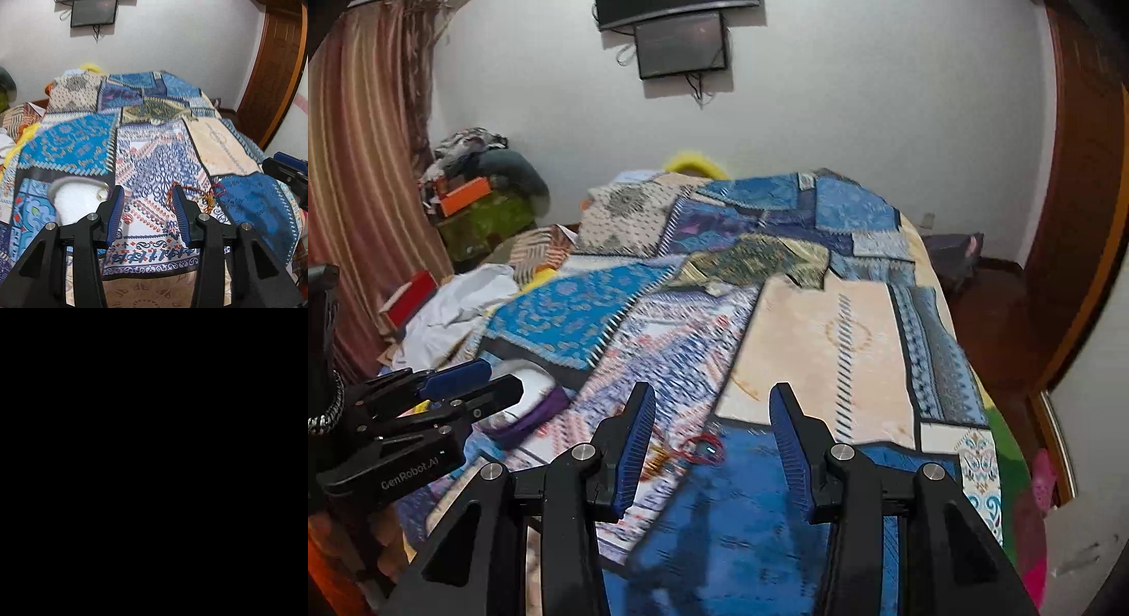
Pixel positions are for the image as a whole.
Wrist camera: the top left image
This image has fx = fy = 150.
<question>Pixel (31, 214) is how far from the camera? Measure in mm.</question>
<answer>As far as I can tell, pixel (31, 214) is 155 mm from the camera.</answer>
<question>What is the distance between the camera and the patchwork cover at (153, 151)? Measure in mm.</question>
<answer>The patchwork cover at (153, 151) lies at roughly 281 mm from the camera.</answer>
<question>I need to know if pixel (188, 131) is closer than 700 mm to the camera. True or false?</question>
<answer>true</answer>
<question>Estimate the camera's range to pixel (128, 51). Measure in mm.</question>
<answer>Pixel (128, 51) has a depth from the camera of 1125 mm.</answer>
